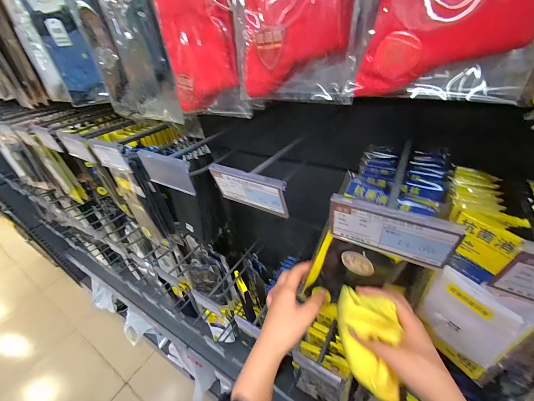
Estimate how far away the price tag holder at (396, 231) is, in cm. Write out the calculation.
Endpoints: (329, 213), (455, 249)
Real size ≈ 9.2 cm
Apparent size = √((455 − 329)² + (249 − 213)²) = 131 px
Focal length ≈ 240 px
Depth = focal length × real size ÷ apparent size = 240 × 9.2 ÷ 131 = 16.9 cm
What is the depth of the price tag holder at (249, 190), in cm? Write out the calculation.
Endpoints: (209, 167), (289, 217)
Real size ≈ 8.9 cm
Apparent size = √((289 − 209)² + (217 − 167)²) = 94 px
Depth = focal length × real size ÷ apparent size = 240 × 8.9 ÷ 94 = 22.7 cm
